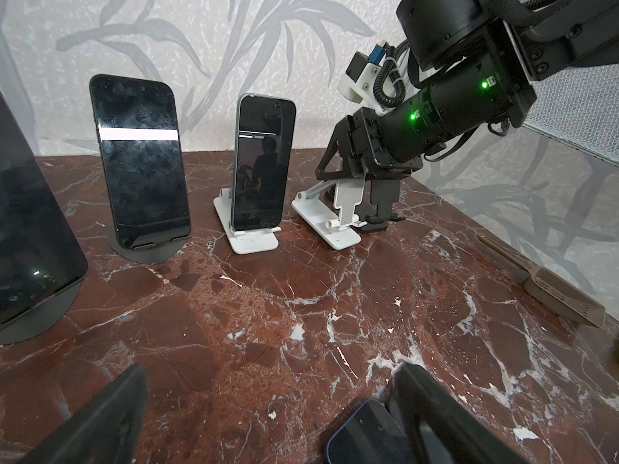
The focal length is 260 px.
If the end effector travels 0.043 metres straight along where it's pointed, does it stop short of the black stand at [40, 318]? Write 1 for yes and 0 for no. Answer: 1
How far do I need to slide sideways to line up with the black stand at [40, 318], in m? Answer: left: 0.197
Along the gripper's pointing direction, would the white phone stand at [257, 240] lie beyond a 0.1 metres advance? Write 1 for yes and 0 for no. Answer: 1
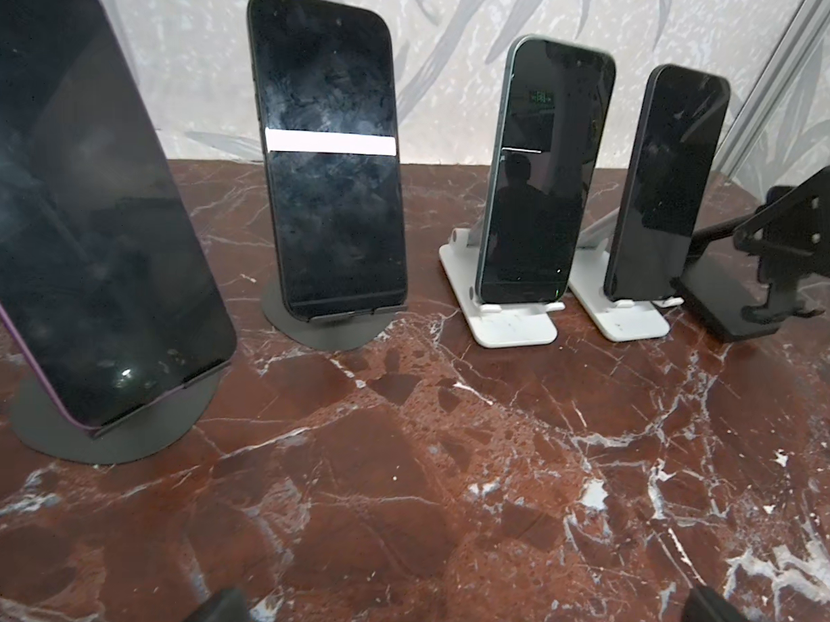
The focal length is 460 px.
If the end effector travels 0.6 metres straight along where it's pointed, does it stop short of the black stand at [732, 297]? Write 1 for yes and 0 for no. Answer: 0
How far do I need to slide sideways to line up with the round-based stand at [159, 424], in m? Answer: left: 0.151
Along the gripper's pointing direction, would the round-based stand at [159, 424] lie beyond a 0.25 metres advance? Write 1 for yes and 0 for no. Answer: 0
